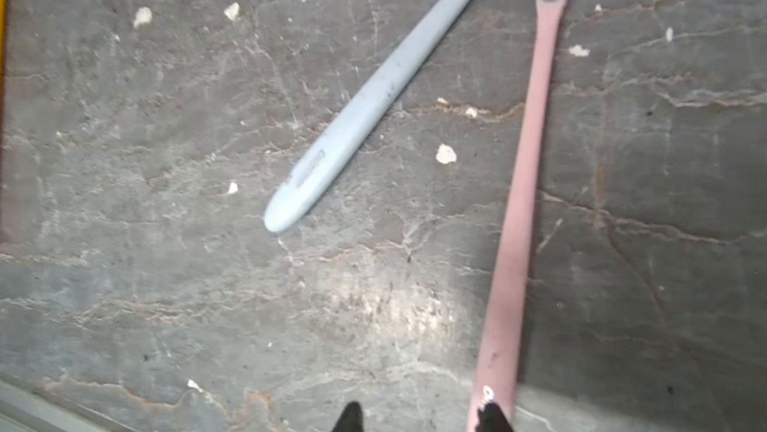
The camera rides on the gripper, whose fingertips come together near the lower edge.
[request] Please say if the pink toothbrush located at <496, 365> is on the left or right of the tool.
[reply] right
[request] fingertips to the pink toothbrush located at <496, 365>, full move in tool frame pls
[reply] 24 millimetres to the right, 27 millimetres down and 39 millimetres forward
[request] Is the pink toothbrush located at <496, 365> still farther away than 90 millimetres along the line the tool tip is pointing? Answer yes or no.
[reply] no
